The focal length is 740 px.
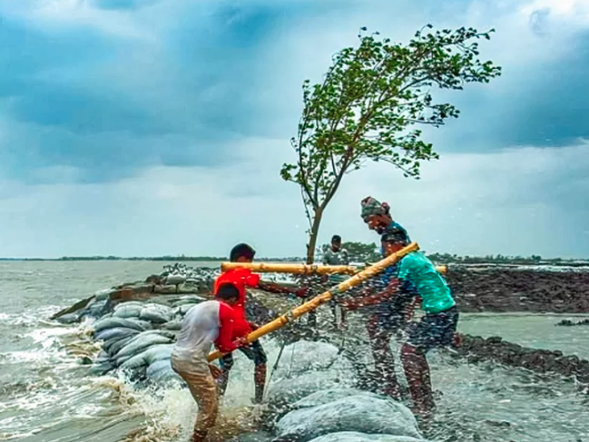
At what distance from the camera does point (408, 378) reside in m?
6.81

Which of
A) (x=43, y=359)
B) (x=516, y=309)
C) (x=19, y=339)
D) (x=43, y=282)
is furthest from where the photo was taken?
(x=43, y=282)

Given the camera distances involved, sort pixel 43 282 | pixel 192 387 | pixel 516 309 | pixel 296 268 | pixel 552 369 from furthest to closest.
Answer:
pixel 43 282, pixel 516 309, pixel 552 369, pixel 296 268, pixel 192 387

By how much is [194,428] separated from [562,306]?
17.3 meters

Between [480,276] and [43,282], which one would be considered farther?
[43,282]

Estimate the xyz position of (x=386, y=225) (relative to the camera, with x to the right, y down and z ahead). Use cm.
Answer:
(90, 4, 729)

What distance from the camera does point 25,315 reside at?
24999 millimetres

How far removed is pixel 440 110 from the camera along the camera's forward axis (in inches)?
632

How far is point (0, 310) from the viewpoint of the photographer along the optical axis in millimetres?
27492

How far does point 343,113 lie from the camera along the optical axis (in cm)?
1622

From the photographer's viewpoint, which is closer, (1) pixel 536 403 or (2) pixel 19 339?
(1) pixel 536 403

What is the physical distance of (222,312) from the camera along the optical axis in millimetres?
6583

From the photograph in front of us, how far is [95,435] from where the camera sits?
25.6 ft

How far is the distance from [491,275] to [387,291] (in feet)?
82.7

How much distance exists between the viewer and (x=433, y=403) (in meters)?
7.09

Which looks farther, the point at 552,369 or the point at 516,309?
the point at 516,309

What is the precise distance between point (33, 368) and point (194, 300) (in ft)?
20.1

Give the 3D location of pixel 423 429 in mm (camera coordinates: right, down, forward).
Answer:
(1136, 1839, 6536)

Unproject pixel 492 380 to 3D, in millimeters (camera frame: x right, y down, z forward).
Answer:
(2478, 2000, 9280)

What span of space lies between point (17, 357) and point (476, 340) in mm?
8997

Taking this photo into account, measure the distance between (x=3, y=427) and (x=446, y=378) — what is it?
5273 millimetres

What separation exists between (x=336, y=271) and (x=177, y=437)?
7.48 feet

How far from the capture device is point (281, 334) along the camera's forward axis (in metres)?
8.21
